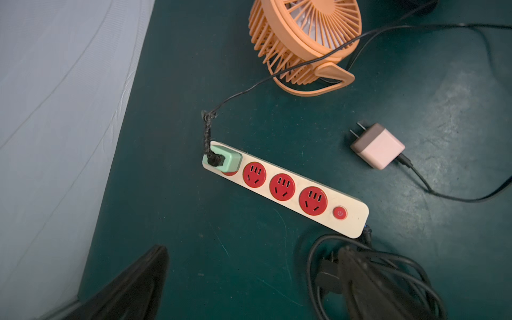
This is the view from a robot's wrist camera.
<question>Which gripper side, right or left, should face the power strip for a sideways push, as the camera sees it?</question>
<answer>right</answer>
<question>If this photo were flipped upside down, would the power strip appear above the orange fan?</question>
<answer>yes</answer>
